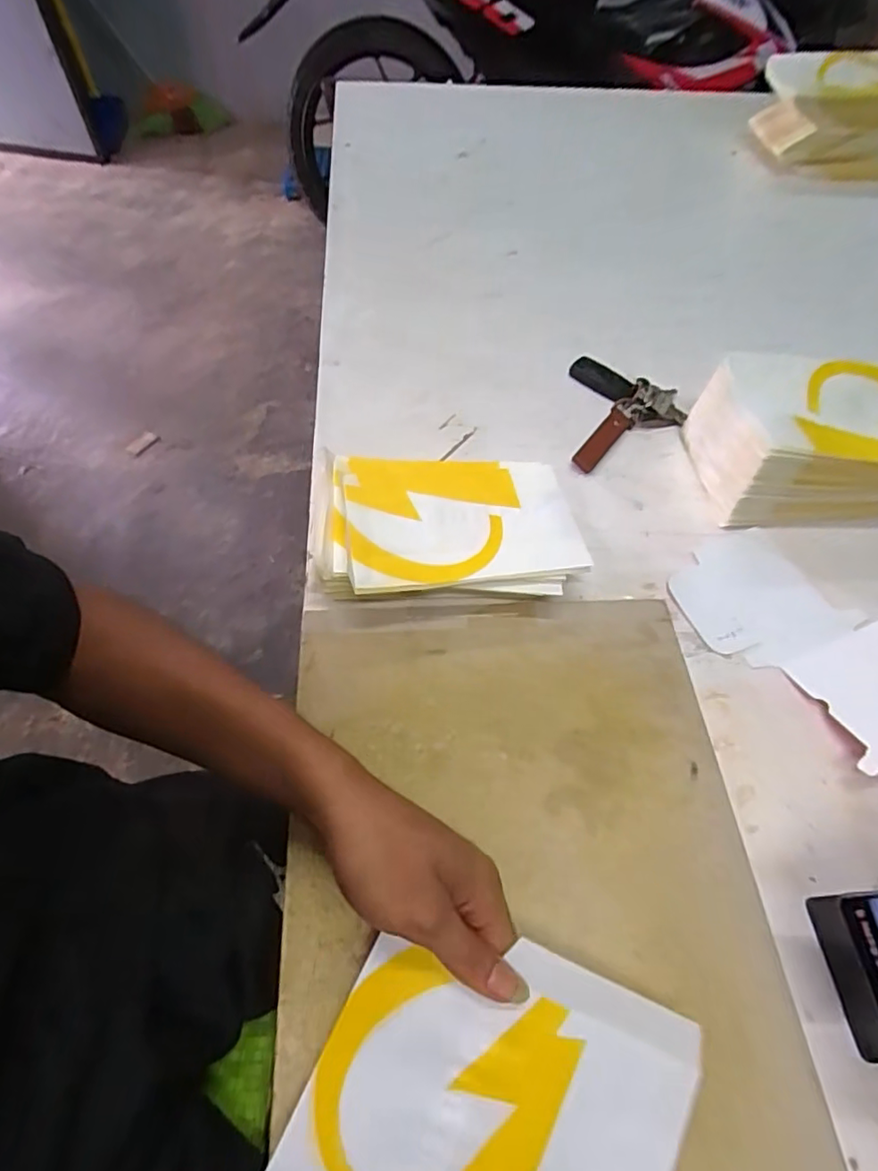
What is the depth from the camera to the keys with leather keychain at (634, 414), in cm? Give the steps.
Edge pixels: (574, 466), (676, 390)
Actual span across the line of sight ≈ 12.0 cm
Apparent span = √((676 - 574)² + (466 - 390)²) = 127 px
Focal length ≈ 580 px
Distance from the camera = focal length × actual span / apparent span = 580 × 12.0 / 127 = 54.8 cm
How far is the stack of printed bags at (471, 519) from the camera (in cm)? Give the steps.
Edge pixels: (319, 562), (591, 560)
Actual span across the line of sight ≈ 21.4 cm
Apparent span = √((591 - 319)² + (562 - 560)²) = 272 px
Distance from the camera = focal length × actual span / apparent span = 580 × 21.4 / 272 = 45.6 cm
